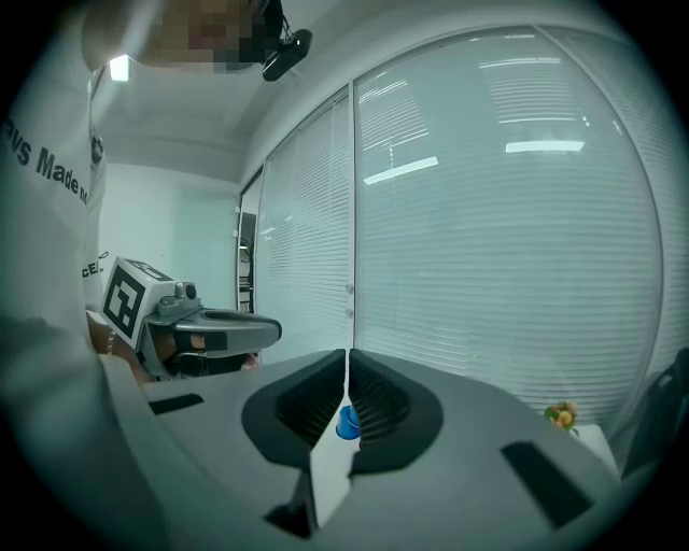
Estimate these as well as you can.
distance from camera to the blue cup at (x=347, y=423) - 0.32 meters
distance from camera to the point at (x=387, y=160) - 0.54 meters
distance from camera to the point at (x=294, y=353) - 0.95 meters
